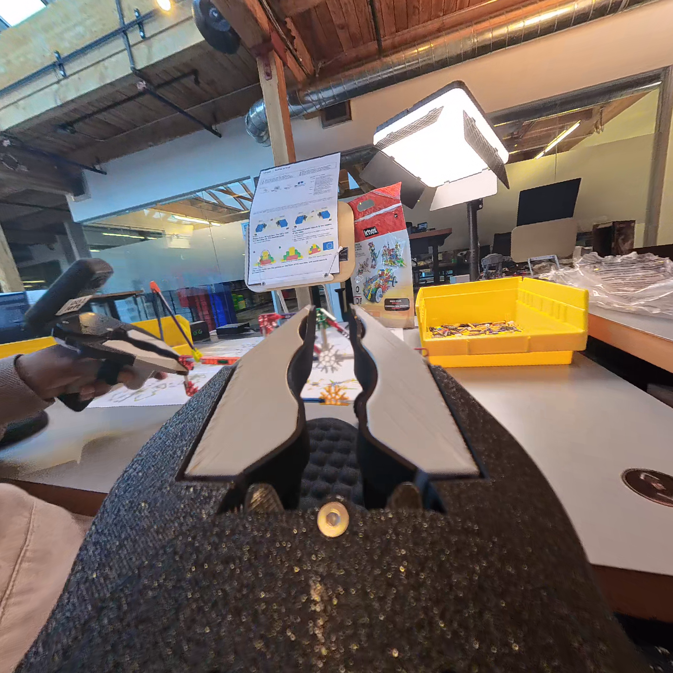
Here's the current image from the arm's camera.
nearer item, the surface at [480, 274] vs the surface at [373, 108] ... The surface at [480, 274].
nearer item, the surface at [610, 529] vs the surface at [169, 43] ... The surface at [610, 529].
nearer item, the surface at [194, 148] vs the surface at [533, 659] ... The surface at [533, 659].
depth to the surface at [627, 471] ... 20 centimeters.
